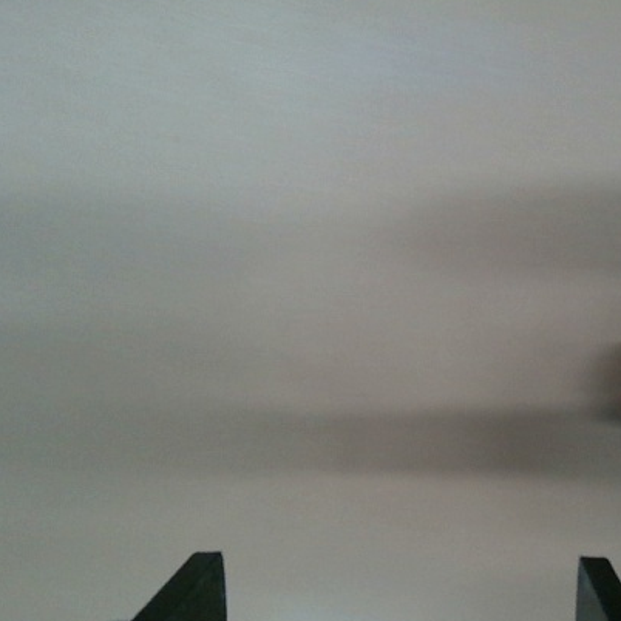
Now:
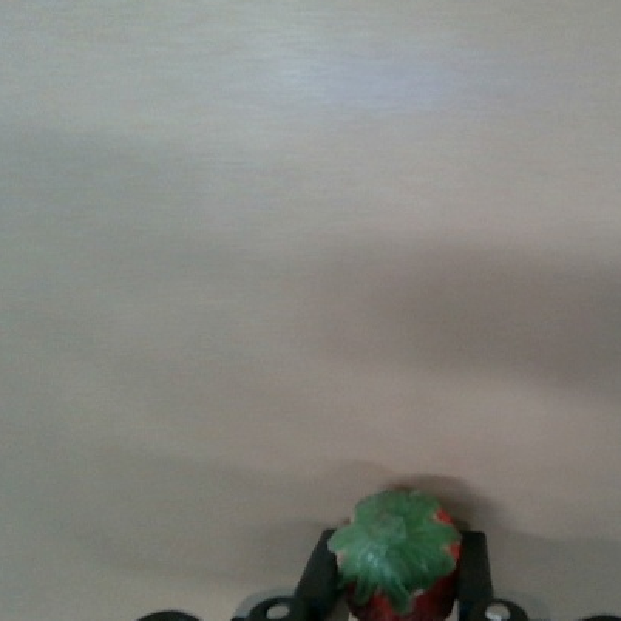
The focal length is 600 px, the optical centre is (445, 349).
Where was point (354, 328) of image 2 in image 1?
[572, 253]
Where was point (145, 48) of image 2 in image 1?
[423, 97]
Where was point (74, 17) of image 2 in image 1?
[377, 87]
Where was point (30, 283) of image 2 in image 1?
[353, 263]
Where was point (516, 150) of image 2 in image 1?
out of view
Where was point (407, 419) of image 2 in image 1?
[612, 308]
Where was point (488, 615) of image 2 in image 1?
on the gripper
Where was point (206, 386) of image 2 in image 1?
[475, 310]
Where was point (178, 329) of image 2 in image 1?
[454, 275]
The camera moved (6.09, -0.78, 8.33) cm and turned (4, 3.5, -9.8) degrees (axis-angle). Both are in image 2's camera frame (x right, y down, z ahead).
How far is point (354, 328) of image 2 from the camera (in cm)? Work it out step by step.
In image 1: (572, 253)
Lens distortion: small
With the camera's turn undone = (572, 253) rotated by (-4, -3.5, 9.8) degrees = (544, 316)
Shift in x = 544 - 354 = 190 px
Pixels from centre = 544 - 445 = 99 px
Depth = (focal length * move right - pixels from centre * move ahead) / shift = (600 * 6.09 - 99 * 8.33) / 190 = (3654 - 824.67) / 190 = 2829.33 / 190 = 14.9 cm
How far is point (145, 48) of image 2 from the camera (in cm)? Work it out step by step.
In image 1: (423, 97)
Lens distortion: small
With the camera's turn undone = (423, 97) rotated by (-4, -3.5, 9.8) degrees = (426, 141)
Shift in x = 426 - 145 = 281 px
Pixels from centre = 426 - 445 = -19 px
Depth = (focal length * move right - pixels from centre * move ahead) / shift = (600 * 6.09 - (-19) * 8.33) / 281 = (3654 - (-158.27)) / 281 = 3812.27 / 281 = 13.6 cm
